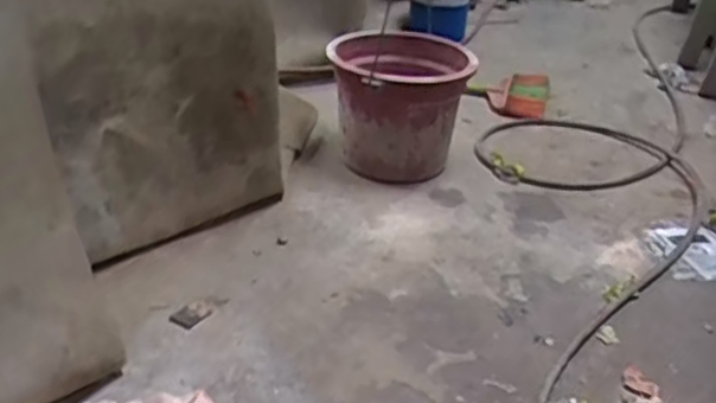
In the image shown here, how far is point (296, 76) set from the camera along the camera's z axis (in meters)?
2.00

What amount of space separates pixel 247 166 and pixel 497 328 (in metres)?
0.50

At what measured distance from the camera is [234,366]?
101.0 centimetres

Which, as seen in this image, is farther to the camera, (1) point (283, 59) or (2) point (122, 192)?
(1) point (283, 59)

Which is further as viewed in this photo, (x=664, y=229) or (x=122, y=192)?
(x=664, y=229)

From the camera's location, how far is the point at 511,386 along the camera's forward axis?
1.00m

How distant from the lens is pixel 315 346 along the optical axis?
1053mm

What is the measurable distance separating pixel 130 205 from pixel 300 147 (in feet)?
1.58

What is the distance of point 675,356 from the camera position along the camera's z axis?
1.09m

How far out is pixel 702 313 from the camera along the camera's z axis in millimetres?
1182

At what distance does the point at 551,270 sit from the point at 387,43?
65.6 cm

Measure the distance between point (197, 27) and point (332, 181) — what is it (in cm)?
47.0

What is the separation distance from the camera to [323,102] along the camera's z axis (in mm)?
1845

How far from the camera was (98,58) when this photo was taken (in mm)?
1049

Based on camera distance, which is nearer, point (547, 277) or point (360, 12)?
point (547, 277)

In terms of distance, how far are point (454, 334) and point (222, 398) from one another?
0.34 meters

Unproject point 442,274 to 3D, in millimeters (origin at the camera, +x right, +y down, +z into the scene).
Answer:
(136, 117, 1222)

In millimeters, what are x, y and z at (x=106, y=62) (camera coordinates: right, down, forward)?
(-349, -193, 1059)

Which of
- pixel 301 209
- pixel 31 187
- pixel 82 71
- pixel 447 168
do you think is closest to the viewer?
pixel 31 187

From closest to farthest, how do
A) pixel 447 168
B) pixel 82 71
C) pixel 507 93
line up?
pixel 82 71 → pixel 447 168 → pixel 507 93

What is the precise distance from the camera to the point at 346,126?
151.4cm

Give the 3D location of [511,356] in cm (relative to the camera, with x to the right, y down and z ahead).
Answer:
(21.3, 21.5, 106.1)

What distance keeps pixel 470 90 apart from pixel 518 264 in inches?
35.74
